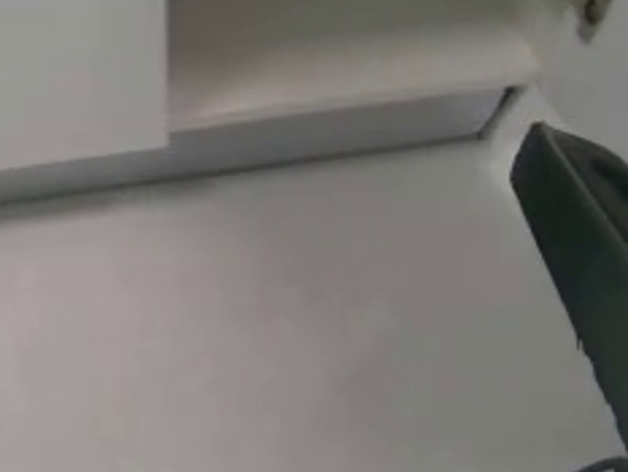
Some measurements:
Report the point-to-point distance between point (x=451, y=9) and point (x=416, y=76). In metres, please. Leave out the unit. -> 0.119
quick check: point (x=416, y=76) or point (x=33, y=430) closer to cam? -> point (x=33, y=430)
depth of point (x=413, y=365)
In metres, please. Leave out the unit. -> 0.879
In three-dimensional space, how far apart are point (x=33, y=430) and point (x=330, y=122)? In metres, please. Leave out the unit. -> 0.445
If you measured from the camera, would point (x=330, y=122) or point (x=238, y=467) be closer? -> point (x=238, y=467)
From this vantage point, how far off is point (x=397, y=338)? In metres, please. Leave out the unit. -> 0.893
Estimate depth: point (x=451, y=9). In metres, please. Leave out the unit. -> 0.973
